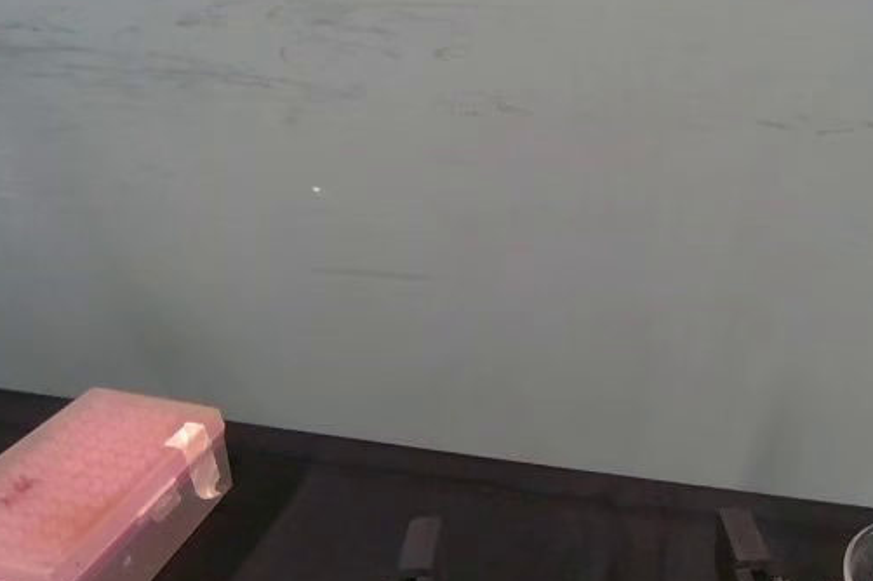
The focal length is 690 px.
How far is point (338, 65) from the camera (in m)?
0.608
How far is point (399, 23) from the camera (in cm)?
58.3
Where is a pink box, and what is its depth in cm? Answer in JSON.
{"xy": [91, 501], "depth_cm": 31.2}
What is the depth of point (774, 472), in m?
0.744
